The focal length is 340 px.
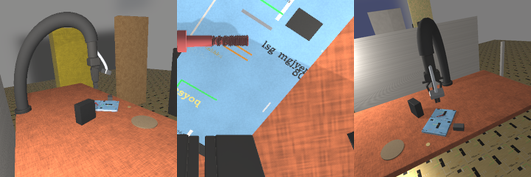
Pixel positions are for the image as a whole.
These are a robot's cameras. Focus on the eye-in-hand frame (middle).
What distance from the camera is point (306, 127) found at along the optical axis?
222mm

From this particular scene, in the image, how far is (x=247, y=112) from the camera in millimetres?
199

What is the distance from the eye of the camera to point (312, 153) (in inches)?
9.16

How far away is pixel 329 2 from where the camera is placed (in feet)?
0.572

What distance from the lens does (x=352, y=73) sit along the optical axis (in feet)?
0.682
